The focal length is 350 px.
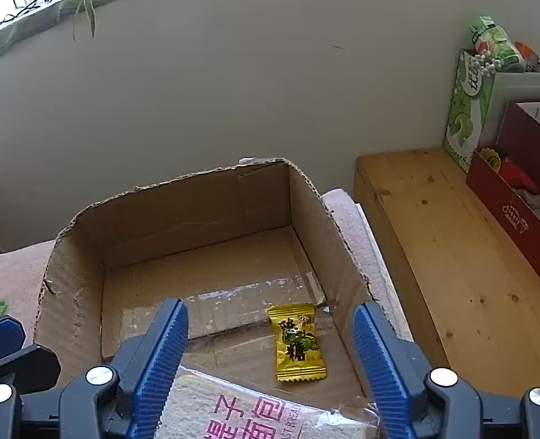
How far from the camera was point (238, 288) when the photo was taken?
238 mm

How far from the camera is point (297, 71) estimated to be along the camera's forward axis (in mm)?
595

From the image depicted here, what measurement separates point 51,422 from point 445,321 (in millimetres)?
516

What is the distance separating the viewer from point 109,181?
694 millimetres

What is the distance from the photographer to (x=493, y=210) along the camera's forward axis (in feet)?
1.899

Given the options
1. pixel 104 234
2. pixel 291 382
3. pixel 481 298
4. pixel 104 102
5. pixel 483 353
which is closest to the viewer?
pixel 291 382

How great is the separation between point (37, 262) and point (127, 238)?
118 mm

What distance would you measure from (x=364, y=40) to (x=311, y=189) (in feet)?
1.605

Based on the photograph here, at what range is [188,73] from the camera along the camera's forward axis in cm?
56.9

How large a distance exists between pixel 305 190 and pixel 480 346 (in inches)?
15.71

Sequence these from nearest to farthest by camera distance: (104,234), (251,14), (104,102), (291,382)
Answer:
(291,382) < (104,234) < (251,14) < (104,102)

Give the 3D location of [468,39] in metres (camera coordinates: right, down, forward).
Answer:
(0.398, -0.359, 0.562)

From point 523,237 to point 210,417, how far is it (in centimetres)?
59.7

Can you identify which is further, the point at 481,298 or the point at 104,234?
the point at 481,298

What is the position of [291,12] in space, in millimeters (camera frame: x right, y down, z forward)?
(37, -343, 518)

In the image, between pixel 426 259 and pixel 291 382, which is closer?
pixel 291 382

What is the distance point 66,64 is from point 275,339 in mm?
586

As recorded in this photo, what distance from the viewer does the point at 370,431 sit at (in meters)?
0.127

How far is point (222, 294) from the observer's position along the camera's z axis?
0.771 ft

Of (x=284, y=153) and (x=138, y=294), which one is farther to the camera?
(x=284, y=153)

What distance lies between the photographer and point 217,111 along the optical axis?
62.9cm

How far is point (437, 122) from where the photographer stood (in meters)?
0.706

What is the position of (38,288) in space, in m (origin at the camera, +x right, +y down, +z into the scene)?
(-0.199, 0.060, 0.255)
